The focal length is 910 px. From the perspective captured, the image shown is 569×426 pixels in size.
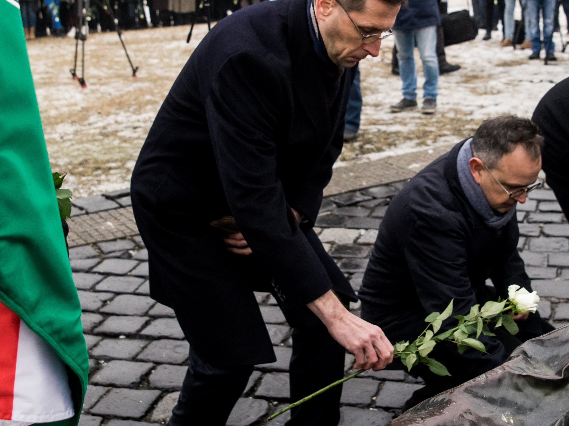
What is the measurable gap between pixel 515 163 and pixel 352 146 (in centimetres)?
483

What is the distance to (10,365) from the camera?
208 centimetres

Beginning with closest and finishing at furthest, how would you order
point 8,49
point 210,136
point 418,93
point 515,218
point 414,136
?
point 8,49
point 210,136
point 515,218
point 414,136
point 418,93

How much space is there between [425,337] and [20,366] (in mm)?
1284

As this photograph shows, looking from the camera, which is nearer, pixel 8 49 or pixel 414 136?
pixel 8 49

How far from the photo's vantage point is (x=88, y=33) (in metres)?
18.4

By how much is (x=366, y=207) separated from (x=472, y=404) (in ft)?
14.5

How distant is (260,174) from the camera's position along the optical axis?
101 inches

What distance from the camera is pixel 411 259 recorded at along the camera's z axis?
328 centimetres

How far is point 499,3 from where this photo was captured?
47.3 feet

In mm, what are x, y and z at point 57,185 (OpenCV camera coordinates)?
(-765, -95, 3157)

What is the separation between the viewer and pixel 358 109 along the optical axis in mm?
7988

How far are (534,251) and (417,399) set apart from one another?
1.96 m

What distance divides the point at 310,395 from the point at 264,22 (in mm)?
1146

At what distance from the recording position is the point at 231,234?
288 centimetres

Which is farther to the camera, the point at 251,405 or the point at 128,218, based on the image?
the point at 128,218

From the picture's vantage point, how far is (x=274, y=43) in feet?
8.53

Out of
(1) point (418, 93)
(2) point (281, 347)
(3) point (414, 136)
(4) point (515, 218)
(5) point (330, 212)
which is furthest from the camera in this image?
(1) point (418, 93)

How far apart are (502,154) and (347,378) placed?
0.97 meters

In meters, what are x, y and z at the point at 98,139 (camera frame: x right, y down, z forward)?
(-1.74, -0.69, 8.69)

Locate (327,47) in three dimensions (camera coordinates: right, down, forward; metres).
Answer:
(0.12, -0.47, 2.61)

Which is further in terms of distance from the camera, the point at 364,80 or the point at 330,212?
the point at 364,80

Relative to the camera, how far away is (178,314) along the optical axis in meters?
2.97
